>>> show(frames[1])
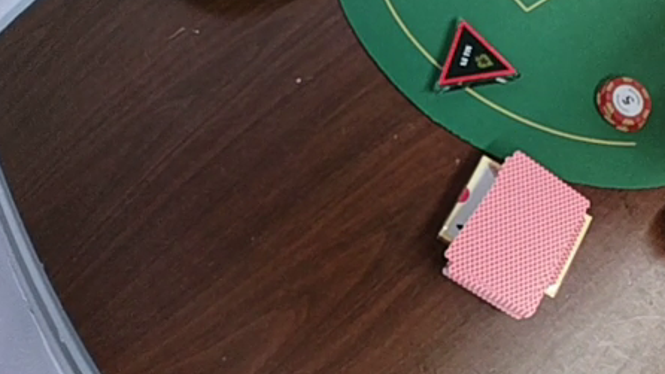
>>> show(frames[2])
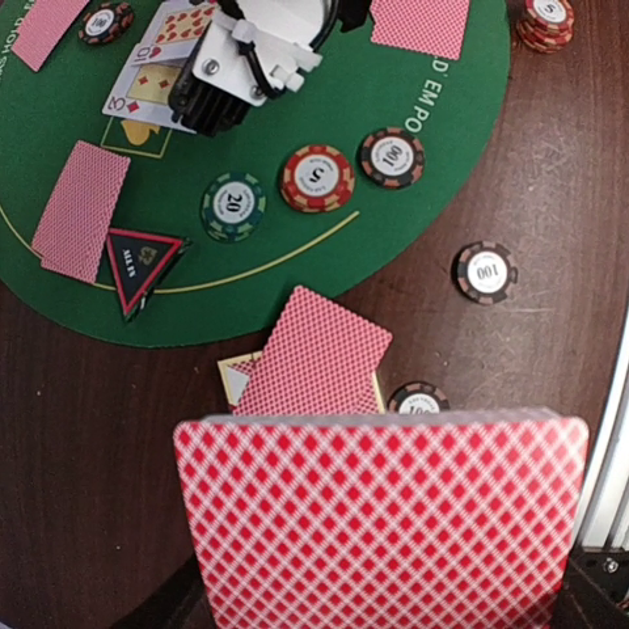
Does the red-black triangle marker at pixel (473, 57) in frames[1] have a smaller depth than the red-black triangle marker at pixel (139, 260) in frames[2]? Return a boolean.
false
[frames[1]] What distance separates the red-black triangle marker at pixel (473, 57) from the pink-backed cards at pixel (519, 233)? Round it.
around 14cm
